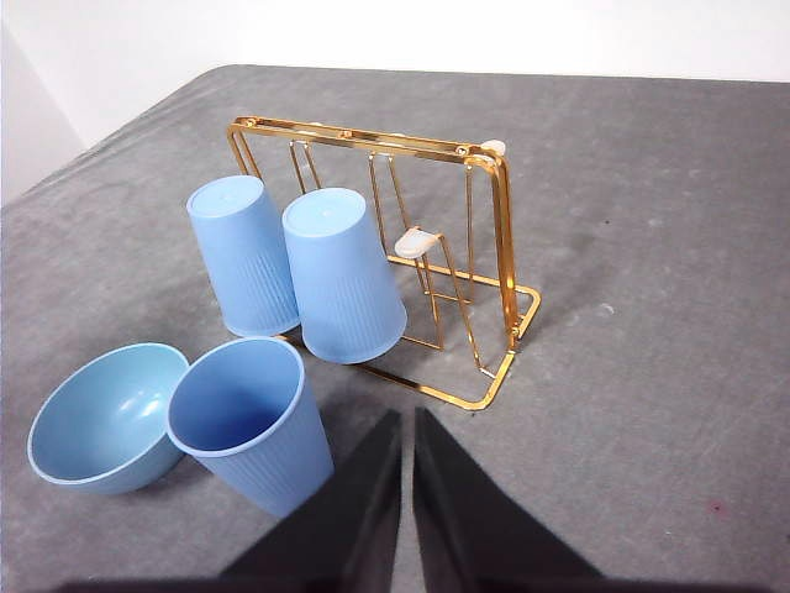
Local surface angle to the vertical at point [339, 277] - 9°
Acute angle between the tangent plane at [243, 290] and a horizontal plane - 79°
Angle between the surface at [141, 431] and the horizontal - 14°
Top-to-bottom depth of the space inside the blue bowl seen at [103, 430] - 5.1 centimeters
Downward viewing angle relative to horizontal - 43°
